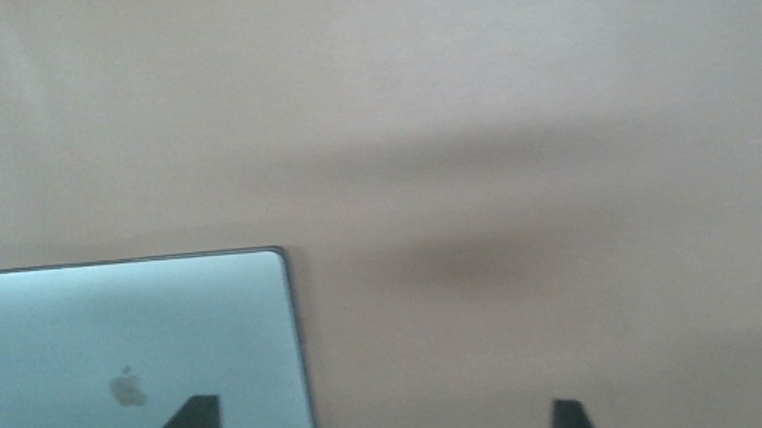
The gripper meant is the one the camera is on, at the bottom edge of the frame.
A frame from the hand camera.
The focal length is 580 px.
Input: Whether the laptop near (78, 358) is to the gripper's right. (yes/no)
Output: No
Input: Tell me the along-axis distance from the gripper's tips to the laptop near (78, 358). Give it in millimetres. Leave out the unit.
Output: 306
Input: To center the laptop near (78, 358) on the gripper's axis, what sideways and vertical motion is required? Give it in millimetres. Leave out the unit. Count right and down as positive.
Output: [-279, 105]
